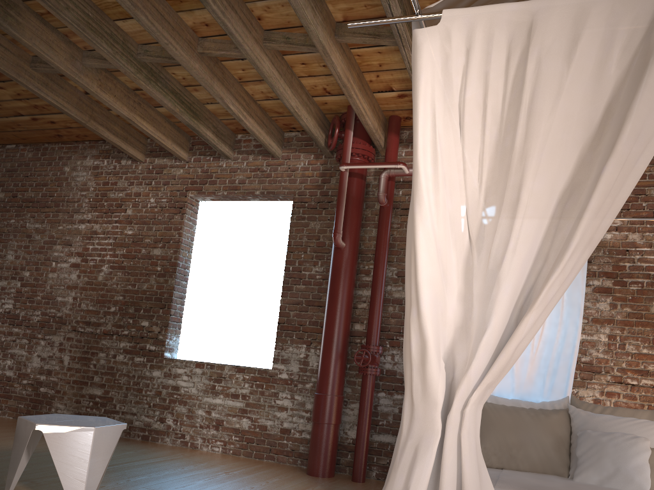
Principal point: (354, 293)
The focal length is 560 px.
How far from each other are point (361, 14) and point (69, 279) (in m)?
4.64

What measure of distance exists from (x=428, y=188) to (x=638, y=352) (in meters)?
3.70

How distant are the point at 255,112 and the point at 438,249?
4.27 m

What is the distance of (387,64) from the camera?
4.54 metres

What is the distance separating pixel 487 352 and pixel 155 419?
516 centimetres

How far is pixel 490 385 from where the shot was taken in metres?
1.56

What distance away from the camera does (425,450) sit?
1530 mm

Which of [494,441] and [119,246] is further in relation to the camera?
[119,246]

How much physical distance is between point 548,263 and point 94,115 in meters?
5.56

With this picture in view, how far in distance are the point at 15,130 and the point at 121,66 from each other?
3151 millimetres

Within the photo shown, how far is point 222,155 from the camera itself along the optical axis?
19.9ft

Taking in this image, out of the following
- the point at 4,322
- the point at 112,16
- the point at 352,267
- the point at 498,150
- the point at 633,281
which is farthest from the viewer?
the point at 4,322

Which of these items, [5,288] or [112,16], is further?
[5,288]

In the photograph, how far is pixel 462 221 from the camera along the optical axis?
1674mm

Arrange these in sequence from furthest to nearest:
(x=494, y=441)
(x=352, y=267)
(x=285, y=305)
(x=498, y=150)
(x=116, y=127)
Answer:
(x=116, y=127), (x=285, y=305), (x=352, y=267), (x=494, y=441), (x=498, y=150)

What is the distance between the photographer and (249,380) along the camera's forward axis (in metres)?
5.65

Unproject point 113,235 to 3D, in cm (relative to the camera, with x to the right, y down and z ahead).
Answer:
(-279, -67, 650)

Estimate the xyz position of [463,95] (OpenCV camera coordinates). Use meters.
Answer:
(0.32, -0.60, 1.69)

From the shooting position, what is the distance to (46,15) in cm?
444

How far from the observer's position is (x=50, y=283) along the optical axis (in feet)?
21.9

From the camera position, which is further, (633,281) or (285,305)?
(285,305)

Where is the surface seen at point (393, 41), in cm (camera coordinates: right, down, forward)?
(27, -183, 408)

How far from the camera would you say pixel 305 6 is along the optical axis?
11.9 feet
